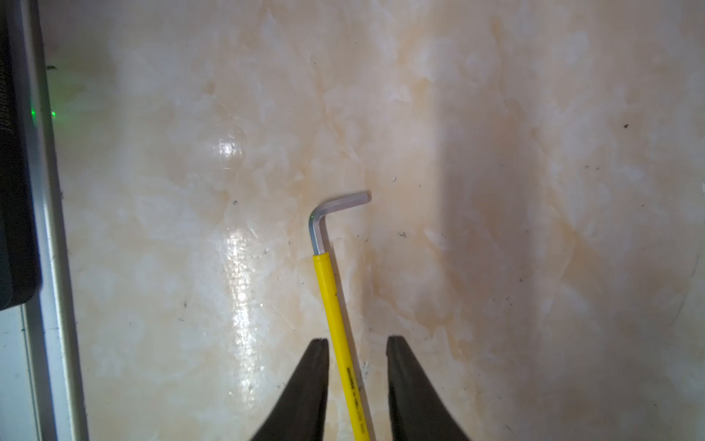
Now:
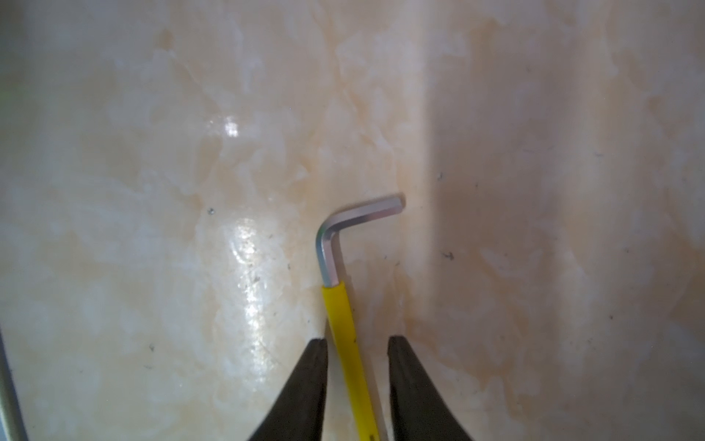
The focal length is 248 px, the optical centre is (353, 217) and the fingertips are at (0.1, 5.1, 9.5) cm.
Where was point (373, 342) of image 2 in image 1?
[349, 299]
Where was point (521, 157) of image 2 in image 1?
[449, 166]
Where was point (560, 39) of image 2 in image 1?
[469, 91]
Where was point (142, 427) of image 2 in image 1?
[173, 370]
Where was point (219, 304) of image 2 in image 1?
[238, 270]
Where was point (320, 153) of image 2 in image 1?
[312, 163]
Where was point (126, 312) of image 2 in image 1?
[168, 276]
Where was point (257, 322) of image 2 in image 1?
[265, 284]
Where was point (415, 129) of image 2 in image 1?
[377, 147]
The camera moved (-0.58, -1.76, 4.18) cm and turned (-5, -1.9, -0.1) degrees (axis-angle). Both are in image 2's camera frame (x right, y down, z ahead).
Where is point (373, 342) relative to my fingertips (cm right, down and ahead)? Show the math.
Same point in image 1: (349, 299)
Lens distortion: small
Corrected for the turn = (349, 299) rotated by (5, 1.9, 0.1) degrees = (357, 276)
Parallax in y = 276 - 342 = -66 px
Pixels from centre = 276 - 217 = 59 px
Depth = (focal length · move down - pixels from centre · move ahead) / parallax = (248 · (-1.76) - 59 · 4.18) / (-66) = (-436.48 - 246.62) / (-66) = -683.1 / (-66) = 10.3 cm
Right of the camera ≈ 0.8 cm
Down from the camera ≈ 4.8 cm
Offset = (right, down, depth) - fingertips = (0.8, 4.8, 10.3) - (0.1, 5.1, 9.5) = (0.7, -0.3, 0.8) cm
Would closing now pinch that exact spot? maybe
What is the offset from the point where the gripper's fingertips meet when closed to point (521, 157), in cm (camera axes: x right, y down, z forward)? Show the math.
Same point in image 1: (449, 166)
Lens distortion: small
Corrected for the turn = (449, 166) rotated by (5, 1.9, 0.1) degrees = (461, 142)
Parallax in x = 461 - 521 = -60 px
Pixels from centre = 461 - 353 = 108 px
Depth = (focal length · move right - pixels from centre · move ahead) / parallax = (248 · (-0.58) - 108 · 4.18) / (-60) = (-143.84 - 451.44) / (-60) = -595.28 / (-60) = 9.9 cm
Right of the camera = (x - centre x) · depth / focal length = (521 - 353) · 9.9 / 248 = 6.7 cm
Down from the camera = (y - centre y) · depth / focal length = (157 - 217) · 9.9 / 248 = -2.4 cm
Offset = (right, down, depth) - fingertips = (6.7, -2.4, 9.9) - (0.1, 5.1, 9.5) = (6.6, -7.5, 0.4) cm
Would closing now pinch that exact spot? no
